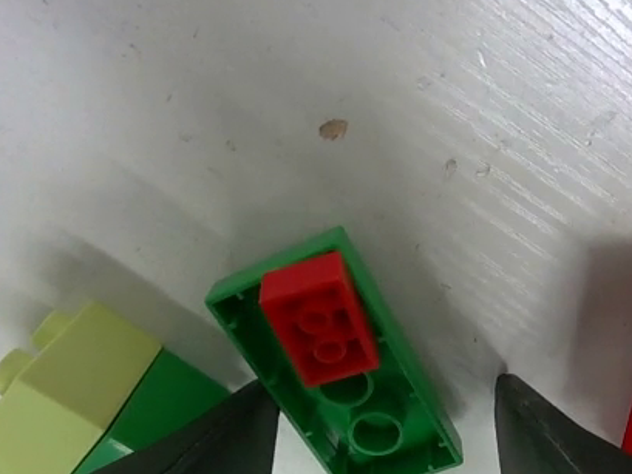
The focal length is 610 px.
Sweeping the pale yellow-green brick at <65, 392> away from the green lego at <377, 429> means moving it which way in the image, right or left? Left.
Should a gripper that must stay clear of the green lego at <377, 429> avoid moving right from the pale yellow-green brick at <65, 392>, as seen by the camera? Yes.
